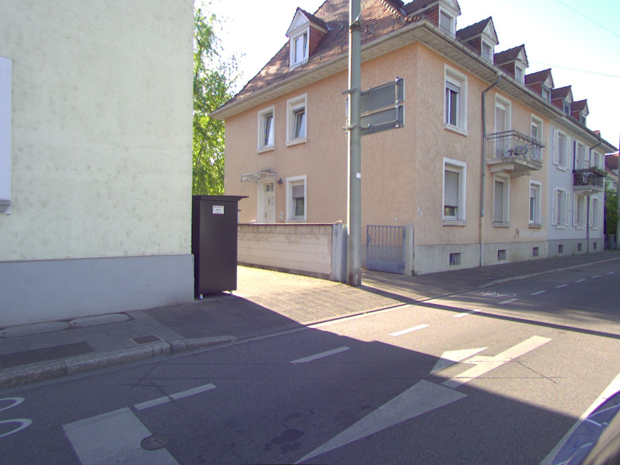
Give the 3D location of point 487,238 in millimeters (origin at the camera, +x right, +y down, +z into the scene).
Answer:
(7119, 212, 15923)

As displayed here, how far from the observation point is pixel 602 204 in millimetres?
28690

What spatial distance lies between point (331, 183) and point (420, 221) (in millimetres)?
3921

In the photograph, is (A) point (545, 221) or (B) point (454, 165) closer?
(B) point (454, 165)

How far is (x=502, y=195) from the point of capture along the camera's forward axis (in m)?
17.3

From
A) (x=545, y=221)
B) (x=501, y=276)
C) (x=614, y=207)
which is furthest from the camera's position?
(x=614, y=207)

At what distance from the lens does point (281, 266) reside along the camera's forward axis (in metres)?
11.8

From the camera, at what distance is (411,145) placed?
1242 cm

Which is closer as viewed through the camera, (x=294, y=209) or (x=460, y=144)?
(x=460, y=144)

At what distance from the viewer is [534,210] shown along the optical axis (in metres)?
20.6

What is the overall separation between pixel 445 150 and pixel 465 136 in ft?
5.06

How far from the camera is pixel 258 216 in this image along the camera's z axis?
60.8ft

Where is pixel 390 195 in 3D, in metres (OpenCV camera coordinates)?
(2.68, -1.19, 13.02)

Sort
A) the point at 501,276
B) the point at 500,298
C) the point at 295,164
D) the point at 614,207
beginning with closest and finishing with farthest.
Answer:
the point at 500,298
the point at 501,276
the point at 295,164
the point at 614,207

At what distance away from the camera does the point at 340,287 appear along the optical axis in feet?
30.0

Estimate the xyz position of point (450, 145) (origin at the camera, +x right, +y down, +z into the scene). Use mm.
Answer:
(4869, -2936, 13694)

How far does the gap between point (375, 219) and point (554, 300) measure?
584cm

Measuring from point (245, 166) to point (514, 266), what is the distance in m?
12.6

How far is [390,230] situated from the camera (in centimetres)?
1304

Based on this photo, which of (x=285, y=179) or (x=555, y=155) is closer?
(x=285, y=179)

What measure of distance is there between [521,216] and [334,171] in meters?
9.60

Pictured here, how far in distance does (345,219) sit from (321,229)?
0.82 metres

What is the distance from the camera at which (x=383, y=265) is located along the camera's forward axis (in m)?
12.8
